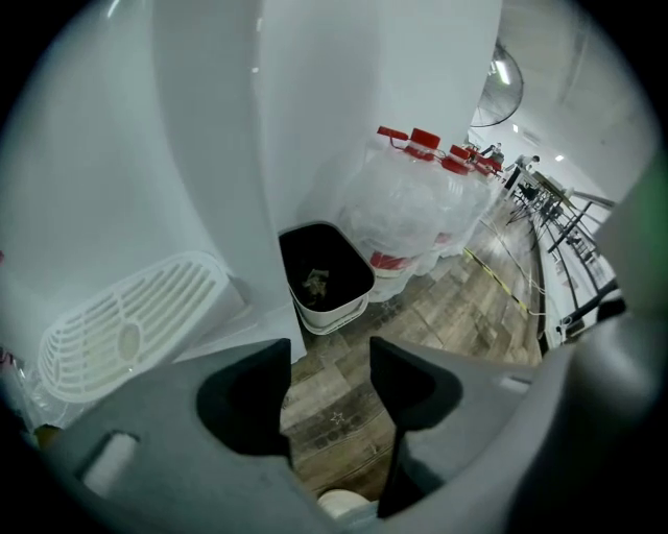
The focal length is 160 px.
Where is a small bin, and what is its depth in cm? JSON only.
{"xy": [330, 278], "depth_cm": 41.8}
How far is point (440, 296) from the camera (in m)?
0.61
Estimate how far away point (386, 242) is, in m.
0.34
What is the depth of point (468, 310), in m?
0.57
